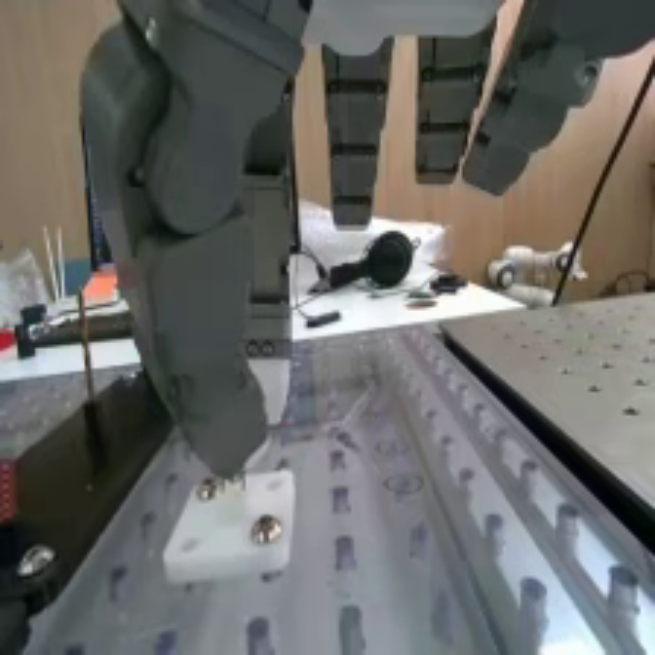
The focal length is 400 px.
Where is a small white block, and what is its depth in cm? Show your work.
Position in the image: (226, 545)
Edges: (172, 533), (291, 520)
Size in the image = √((291 - 172)² + (533 - 520)²) = 120 px
True size ≈ 4.0 cm
Depth = focal length × true size / size in the image = 400 × 4.0 / 120 = 13.3 cm
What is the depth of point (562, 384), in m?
0.221
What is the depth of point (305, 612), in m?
0.111
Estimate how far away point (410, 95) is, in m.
2.407
